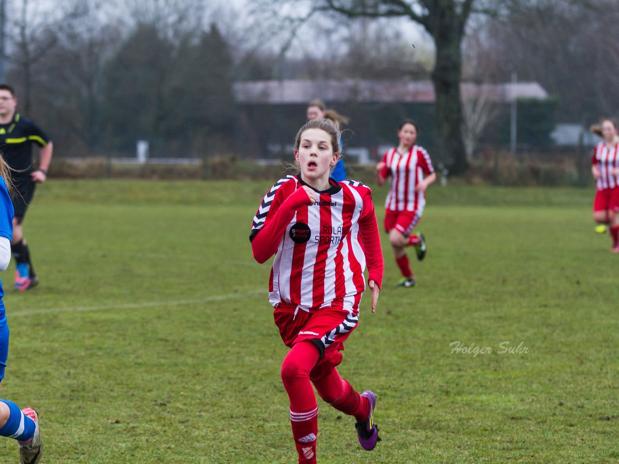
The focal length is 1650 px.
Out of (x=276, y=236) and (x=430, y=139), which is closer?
(x=276, y=236)

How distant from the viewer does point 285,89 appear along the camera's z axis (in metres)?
72.8

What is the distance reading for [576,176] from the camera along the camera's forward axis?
6081 cm

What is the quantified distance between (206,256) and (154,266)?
2456mm

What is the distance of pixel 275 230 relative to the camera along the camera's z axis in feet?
23.2

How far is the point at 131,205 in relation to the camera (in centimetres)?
5024

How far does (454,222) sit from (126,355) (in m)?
28.0

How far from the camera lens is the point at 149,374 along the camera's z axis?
11012mm

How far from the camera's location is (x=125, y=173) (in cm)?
5884

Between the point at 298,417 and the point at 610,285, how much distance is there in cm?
1264

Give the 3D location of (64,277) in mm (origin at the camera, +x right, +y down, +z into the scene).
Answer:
(-3000, 563, 20198)

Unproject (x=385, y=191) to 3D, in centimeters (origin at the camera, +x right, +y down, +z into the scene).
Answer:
(258, -138, 5615)

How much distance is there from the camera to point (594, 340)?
13.0 metres

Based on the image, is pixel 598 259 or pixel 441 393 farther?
pixel 598 259

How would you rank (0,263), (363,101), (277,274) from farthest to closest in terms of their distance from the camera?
1. (363,101)
2. (277,274)
3. (0,263)

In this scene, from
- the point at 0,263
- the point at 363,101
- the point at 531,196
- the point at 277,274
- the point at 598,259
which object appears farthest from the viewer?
the point at 363,101

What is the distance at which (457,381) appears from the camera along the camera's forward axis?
1069cm

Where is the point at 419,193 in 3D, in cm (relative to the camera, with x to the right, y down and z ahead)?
(133, -46, 1985)

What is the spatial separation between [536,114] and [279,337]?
57.8 m

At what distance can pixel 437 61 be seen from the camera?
60671mm

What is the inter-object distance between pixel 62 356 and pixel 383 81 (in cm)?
6181

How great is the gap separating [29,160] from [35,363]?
7312mm

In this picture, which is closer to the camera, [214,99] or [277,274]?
[277,274]
